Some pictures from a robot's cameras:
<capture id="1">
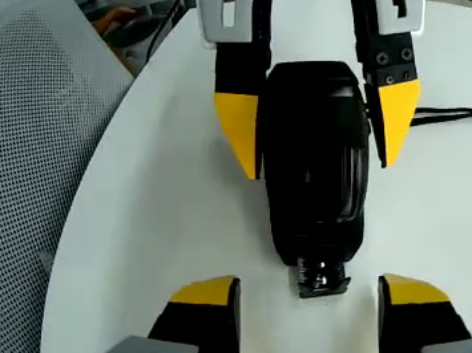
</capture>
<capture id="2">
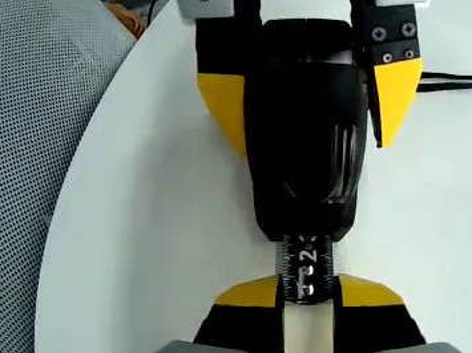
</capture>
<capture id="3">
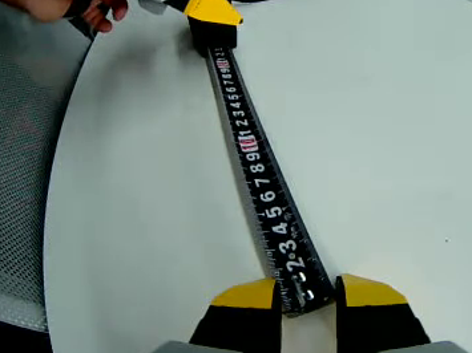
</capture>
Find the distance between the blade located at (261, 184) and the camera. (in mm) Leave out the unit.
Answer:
150
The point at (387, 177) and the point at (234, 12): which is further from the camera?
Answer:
point at (234, 12)
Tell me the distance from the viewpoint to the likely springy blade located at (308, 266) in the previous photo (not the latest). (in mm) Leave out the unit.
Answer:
117
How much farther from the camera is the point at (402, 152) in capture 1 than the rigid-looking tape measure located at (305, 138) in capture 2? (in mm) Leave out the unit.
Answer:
85
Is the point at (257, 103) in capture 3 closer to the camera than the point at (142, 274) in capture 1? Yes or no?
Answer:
No
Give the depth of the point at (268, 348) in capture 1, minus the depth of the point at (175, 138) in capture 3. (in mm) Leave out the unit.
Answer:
-86
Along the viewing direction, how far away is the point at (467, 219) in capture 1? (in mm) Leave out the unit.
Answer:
129
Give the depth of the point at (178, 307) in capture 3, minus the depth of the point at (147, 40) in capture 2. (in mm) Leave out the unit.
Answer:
-151
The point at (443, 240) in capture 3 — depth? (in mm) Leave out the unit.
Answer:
115
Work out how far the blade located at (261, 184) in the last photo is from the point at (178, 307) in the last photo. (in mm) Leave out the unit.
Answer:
81
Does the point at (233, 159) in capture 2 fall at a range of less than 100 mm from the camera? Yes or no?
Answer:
No
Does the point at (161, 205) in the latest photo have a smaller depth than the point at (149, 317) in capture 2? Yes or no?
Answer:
No
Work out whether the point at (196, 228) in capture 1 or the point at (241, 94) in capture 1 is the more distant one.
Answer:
point at (196, 228) in capture 1
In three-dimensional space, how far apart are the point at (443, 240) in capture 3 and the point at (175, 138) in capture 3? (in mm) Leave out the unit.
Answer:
187
